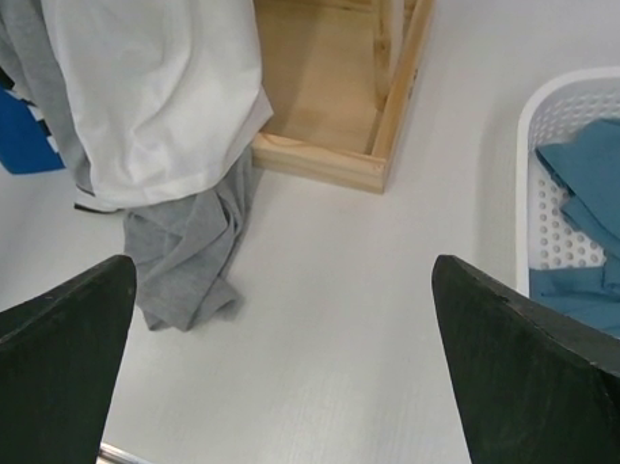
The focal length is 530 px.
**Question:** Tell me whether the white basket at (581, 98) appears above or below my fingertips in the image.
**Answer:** Above

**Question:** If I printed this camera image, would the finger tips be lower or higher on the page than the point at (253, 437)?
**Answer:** Higher

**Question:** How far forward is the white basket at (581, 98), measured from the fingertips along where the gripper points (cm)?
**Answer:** 29.1 cm

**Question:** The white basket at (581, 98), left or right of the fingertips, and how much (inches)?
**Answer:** Right 10.4 in

